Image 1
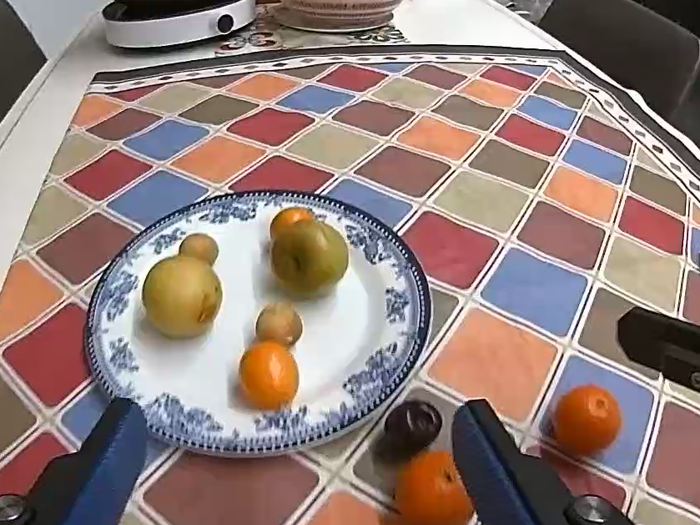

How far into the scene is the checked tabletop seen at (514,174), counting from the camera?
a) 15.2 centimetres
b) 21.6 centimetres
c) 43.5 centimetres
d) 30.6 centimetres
c)
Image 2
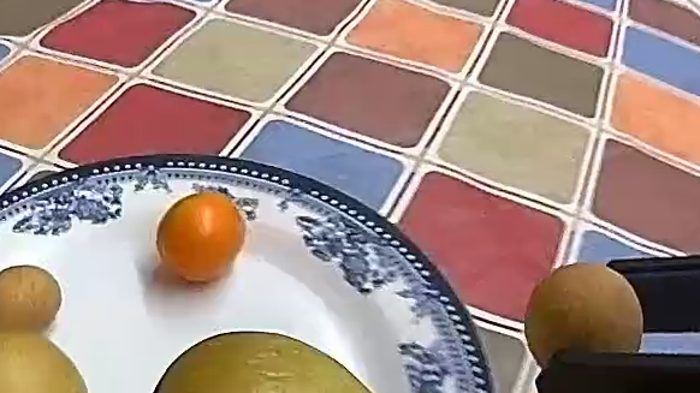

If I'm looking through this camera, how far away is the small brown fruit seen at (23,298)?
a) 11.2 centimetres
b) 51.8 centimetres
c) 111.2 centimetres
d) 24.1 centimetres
d)
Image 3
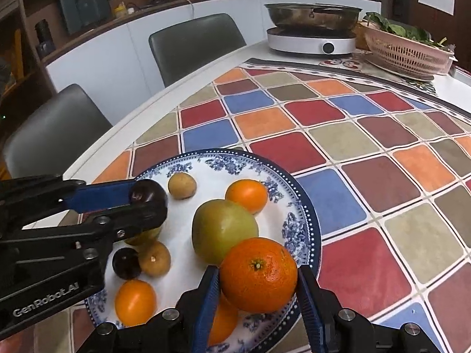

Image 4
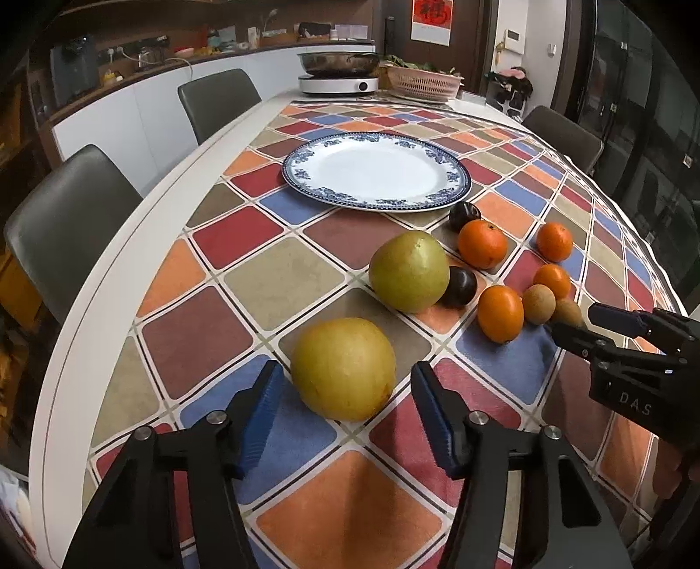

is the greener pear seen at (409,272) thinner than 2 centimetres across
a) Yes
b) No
b)
